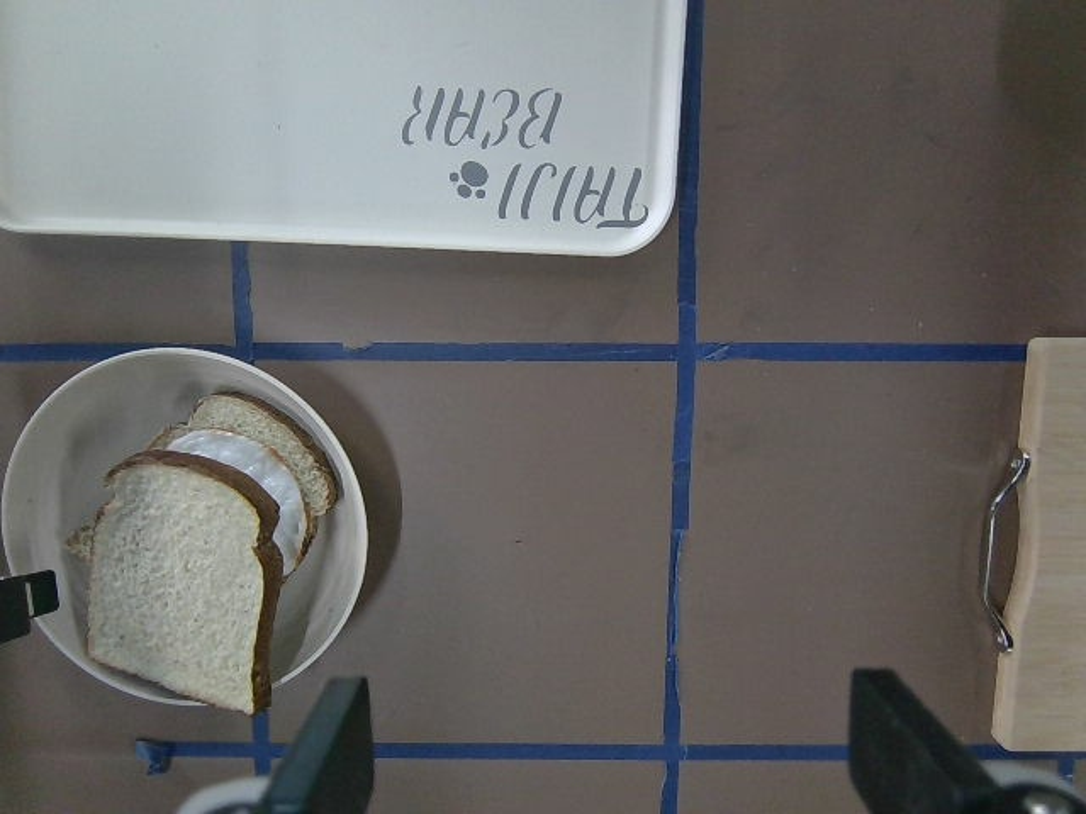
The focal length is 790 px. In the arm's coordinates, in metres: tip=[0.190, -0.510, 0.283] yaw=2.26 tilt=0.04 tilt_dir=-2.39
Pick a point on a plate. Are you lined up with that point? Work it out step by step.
Plate: pixel (114, 406)
Going straight down, the gripper lands at: (570, 471)
Offset right in the picture ≈ -0.249 m
Offset up in the picture ≈ 0.043 m
Picture right, in the arm's axes = (cos(yaw), sin(yaw)) = (cos(2.26), sin(2.26)) = (-0.636, 0.772)
Picture up, in the arm's axes = (-sin(yaw), cos(yaw)) = (-0.772, -0.636)
Move = offset right × picture right + offset up × picture up = -0.249 × (-0.636, 0.772) + 0.043 × (-0.772, -0.636) = (0.125, -0.220) m
New position = tip + move = (0.190, -0.510) + (0.125, -0.220) = (0.315, -0.730) m
Distance to move = √(0.125² + (-0.220)²) = 0.253 m
Lined up (within 0.02 m)? 0.253 ≥ 0.02, so no
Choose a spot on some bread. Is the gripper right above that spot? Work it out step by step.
Bread: pixel (187, 560)
Going straight down, the gripper lands at: (570, 471)
Offset right in the picture ≈ -0.200 m
Offset up in the picture ≈ -0.036 m
Picture right, in the arm's axes = (cos(yaw), sin(yaw)) = (cos(2.26), sin(2.26)) = (-0.636, 0.772)
Picture up, in the arm's axes = (-sin(yaw), cos(yaw)) = (-0.772, -0.636)
Move = offset right × picture right + offset up × picture up = -0.200 × (-0.636, 0.772) + (-0.036) × (-0.772, -0.636) = (0.155, -0.132) m
New position = tip + move = (0.190, -0.510) + (0.155, -0.132) = (0.345, -0.642) m
Distance to move = √(0.155² + (-0.132)²) = 0.204 m
Lined up (within 0.02 m)? 0.204 ≥ 0.02, so no
